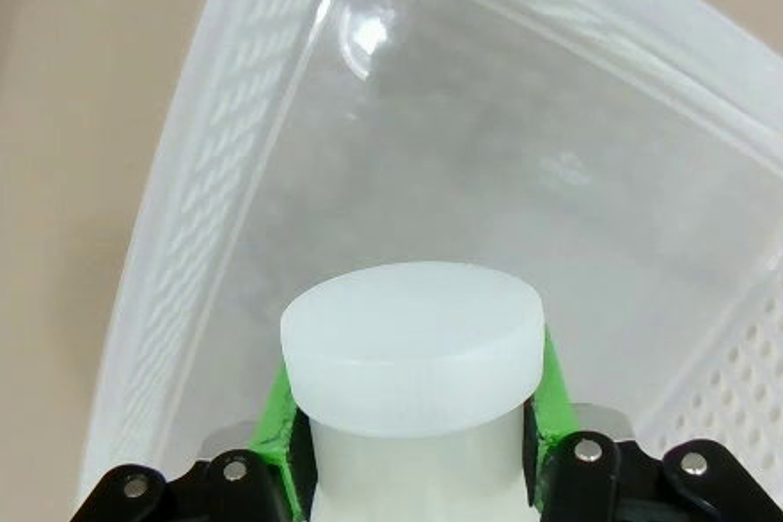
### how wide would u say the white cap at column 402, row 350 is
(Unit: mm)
about 49 mm

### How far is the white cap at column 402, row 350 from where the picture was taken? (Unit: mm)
about 110 mm

